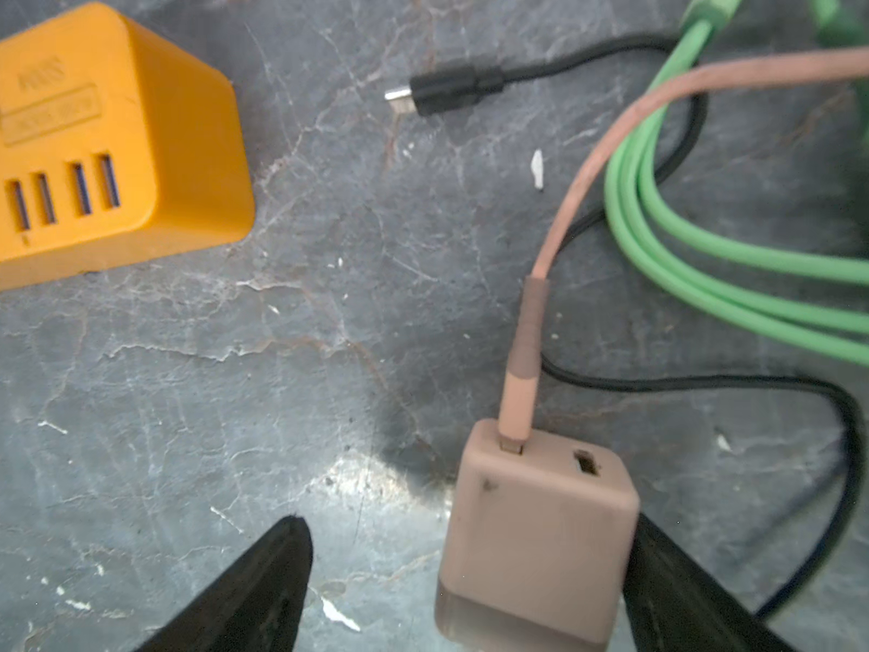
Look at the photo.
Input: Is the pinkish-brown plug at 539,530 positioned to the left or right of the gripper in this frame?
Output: Hmm, right.
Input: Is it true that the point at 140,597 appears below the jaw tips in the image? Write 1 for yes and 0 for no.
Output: 1.
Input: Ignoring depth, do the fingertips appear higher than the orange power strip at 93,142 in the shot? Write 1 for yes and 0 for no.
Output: 0.
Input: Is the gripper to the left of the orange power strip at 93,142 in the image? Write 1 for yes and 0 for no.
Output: 0
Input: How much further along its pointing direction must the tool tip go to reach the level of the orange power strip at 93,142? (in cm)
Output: The orange power strip at 93,142 is 3.7 cm ahead.
